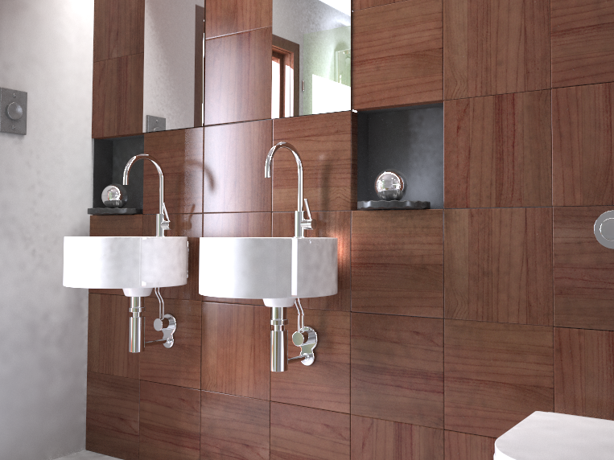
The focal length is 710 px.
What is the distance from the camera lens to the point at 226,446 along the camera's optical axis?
99.6 inches

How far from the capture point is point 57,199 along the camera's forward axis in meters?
2.85

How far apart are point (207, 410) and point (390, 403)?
0.75m

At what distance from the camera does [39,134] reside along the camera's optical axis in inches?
109

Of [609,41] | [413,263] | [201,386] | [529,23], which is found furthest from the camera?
[201,386]

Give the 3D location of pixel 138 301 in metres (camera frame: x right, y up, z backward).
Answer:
(-0.59, -0.25, -2.55)

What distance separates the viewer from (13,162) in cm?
269

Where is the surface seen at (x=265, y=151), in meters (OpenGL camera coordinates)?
(-0.14, 0.27, -2.44)

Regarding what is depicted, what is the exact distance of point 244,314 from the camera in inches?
98.1

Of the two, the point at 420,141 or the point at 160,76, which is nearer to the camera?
the point at 420,141

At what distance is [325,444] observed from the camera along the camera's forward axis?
2.29m

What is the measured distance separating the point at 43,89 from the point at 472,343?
1.89 metres

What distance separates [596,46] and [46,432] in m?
2.38

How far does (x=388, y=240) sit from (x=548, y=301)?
51 cm

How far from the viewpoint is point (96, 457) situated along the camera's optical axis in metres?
2.86

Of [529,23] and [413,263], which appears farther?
[413,263]

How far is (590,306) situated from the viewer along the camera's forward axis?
1.82 m

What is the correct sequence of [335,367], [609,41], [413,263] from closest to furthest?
[609,41] < [413,263] < [335,367]

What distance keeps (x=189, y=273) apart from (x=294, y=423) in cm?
68

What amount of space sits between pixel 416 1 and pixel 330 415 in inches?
51.7

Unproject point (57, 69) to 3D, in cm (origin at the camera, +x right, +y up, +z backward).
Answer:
(-99, 64, -284)

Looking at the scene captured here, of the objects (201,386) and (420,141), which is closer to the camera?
(420,141)

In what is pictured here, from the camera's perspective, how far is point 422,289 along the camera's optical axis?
210cm
